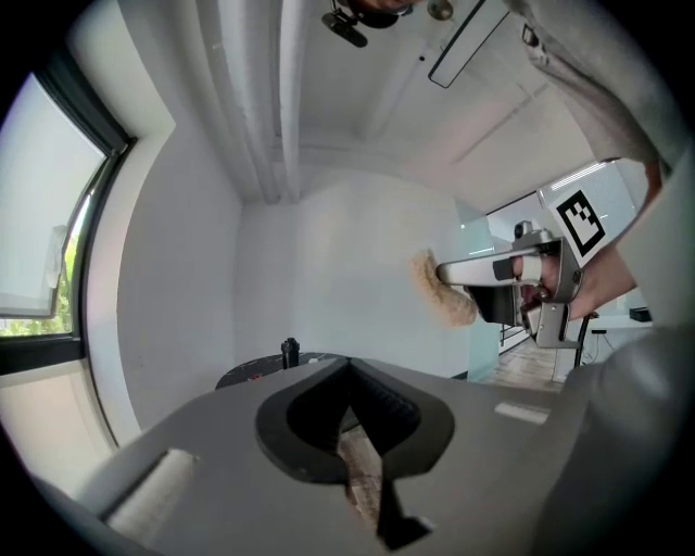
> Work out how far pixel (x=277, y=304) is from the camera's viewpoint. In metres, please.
1.25
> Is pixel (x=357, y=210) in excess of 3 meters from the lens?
no
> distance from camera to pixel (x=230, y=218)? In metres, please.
1.08
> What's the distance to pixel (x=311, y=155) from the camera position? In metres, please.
1.56
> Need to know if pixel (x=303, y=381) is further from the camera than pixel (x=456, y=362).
no
